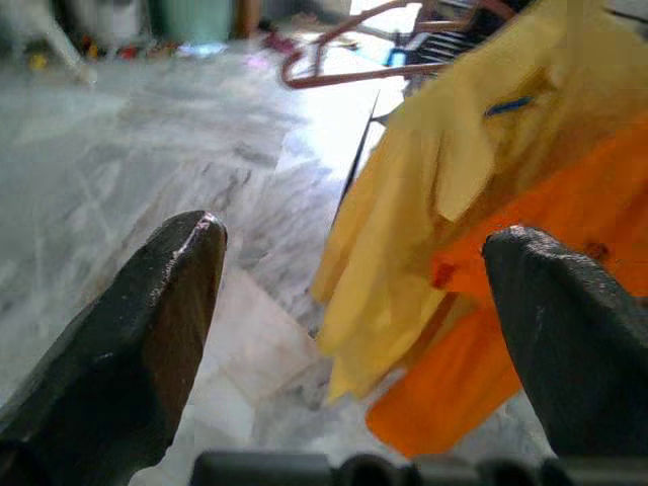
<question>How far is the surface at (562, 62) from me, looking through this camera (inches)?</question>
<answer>About 14.5 inches</answer>
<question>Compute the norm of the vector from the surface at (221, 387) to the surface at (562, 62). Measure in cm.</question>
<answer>About 80.4 centimetres</answer>
